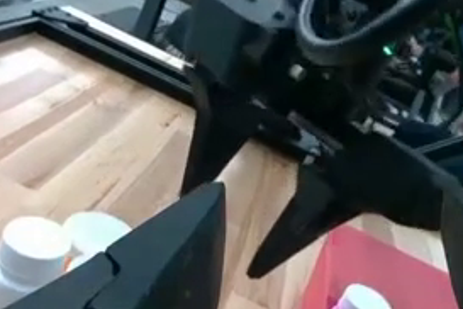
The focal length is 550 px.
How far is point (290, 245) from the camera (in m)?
0.28
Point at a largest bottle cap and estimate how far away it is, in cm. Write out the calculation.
Position in the image: (34, 248)
Opposite edges: (2, 240), (63, 260)
Apparent span = sqrt((63 - 2)^2 + (260 - 240)^2) = 64 px
True span: about 3.2 cm
Distance = focal length * true span / apparent span = 550 * 3.2 / 64 = 27.5 cm
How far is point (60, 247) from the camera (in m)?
0.30
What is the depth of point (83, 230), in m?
0.33
